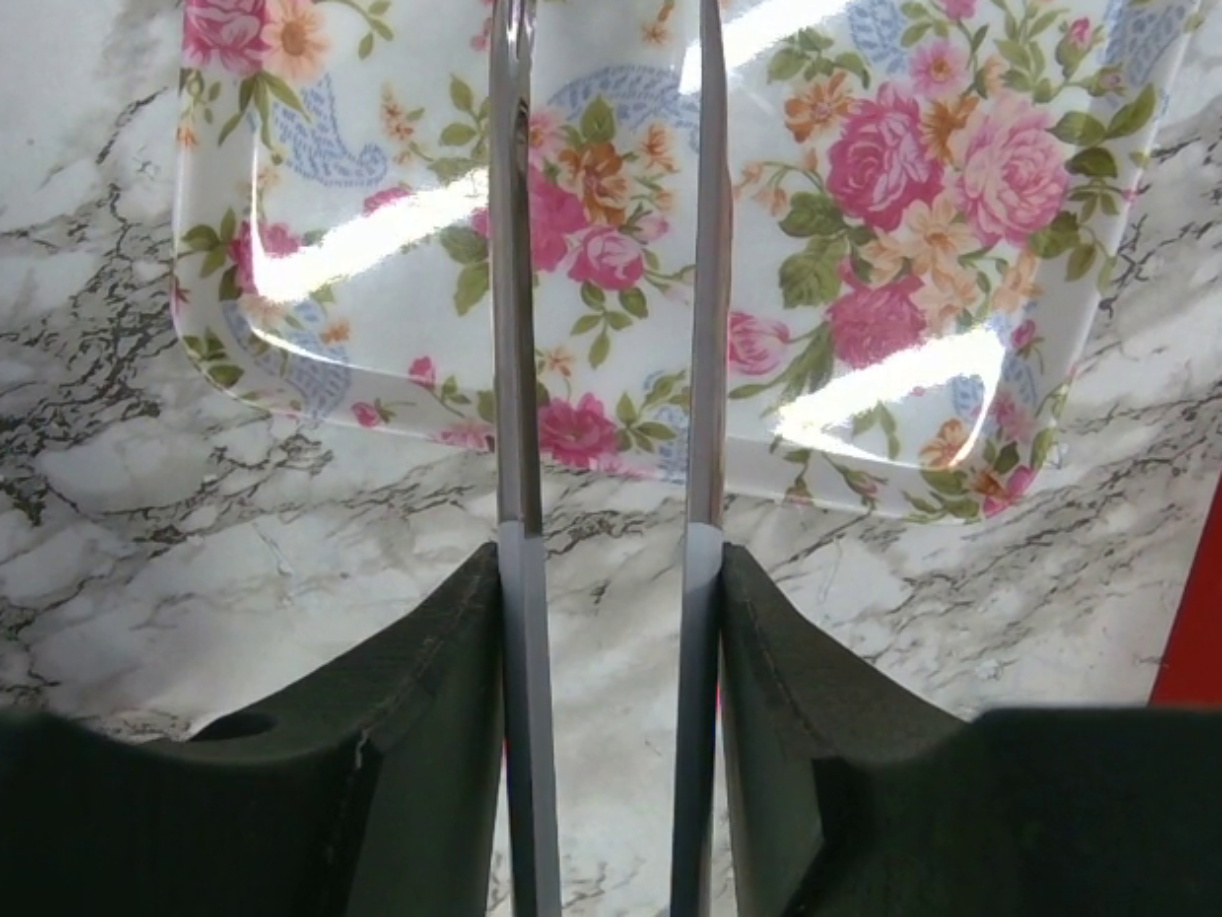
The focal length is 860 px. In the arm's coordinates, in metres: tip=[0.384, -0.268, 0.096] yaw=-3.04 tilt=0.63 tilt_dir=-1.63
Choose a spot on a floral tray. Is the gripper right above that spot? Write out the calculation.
Floral tray: pixel (954, 208)
Going straight down, the gripper lands at: (593, 462)
Error right in the picture: about 0.091 m
Error up in the picture: about 0.062 m
Picture right, in the arm's axes = (cos(yaw), sin(yaw)) = (cos(-3.04), sin(-3.04)) = (-0.995, -0.101)
Picture up, in the arm's axes = (-sin(yaw), cos(yaw)) = (0.101, -0.995)
Move = error right * picture right + error up * picture up = 0.091 * (-0.995, -0.101) + 0.062 * (0.101, -0.995) = (-0.084, -0.071) m
Goal = tip + move = (0.384, -0.268) + (-0.084, -0.071) = (0.300, -0.339) m
Distance to move = sqrt((-0.084)^2 + (-0.071)^2) = 0.110 m
Lined up (within 0.02 m)? 0.110 >= 0.02, so no
